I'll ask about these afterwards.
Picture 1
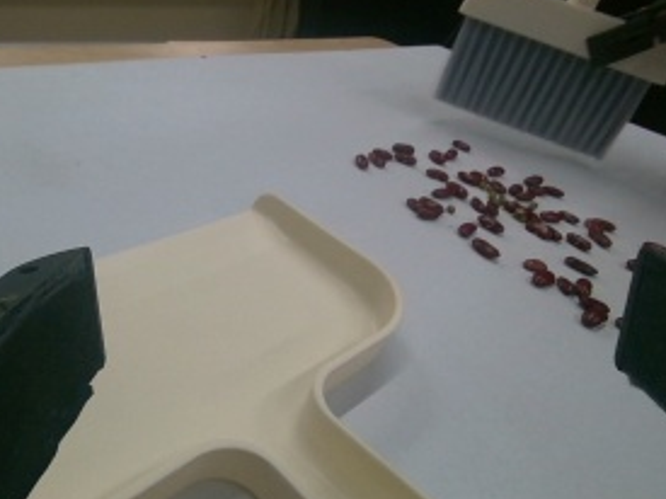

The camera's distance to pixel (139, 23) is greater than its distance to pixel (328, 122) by 1168 millimetres.
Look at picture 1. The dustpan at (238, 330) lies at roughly 195 millimetres from the camera.
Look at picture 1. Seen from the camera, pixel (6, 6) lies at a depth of 1280 millimetres.
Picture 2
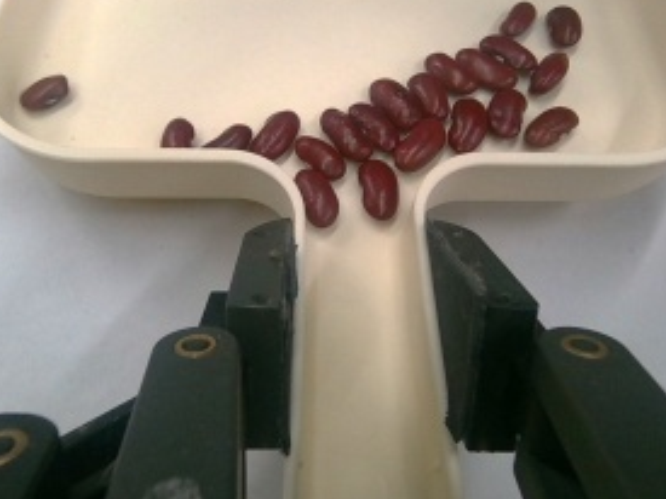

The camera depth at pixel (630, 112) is 131 millimetres.
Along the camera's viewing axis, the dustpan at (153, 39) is 141 millimetres out.
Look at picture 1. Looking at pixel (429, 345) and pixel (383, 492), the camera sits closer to pixel (383, 492).
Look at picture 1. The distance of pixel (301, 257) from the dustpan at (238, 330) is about 56 millimetres.
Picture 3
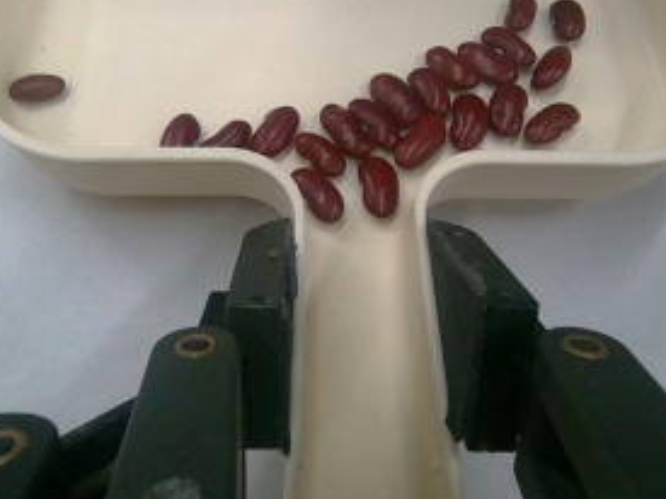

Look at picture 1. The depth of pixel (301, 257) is 240 millimetres.
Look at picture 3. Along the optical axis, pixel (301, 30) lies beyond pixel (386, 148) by 25 millimetres.
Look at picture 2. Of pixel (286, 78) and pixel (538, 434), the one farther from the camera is pixel (286, 78).
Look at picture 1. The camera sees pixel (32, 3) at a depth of 1326 millimetres.
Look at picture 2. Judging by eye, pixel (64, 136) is 122 millimetres from the camera.
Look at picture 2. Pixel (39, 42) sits 131 millimetres from the camera.
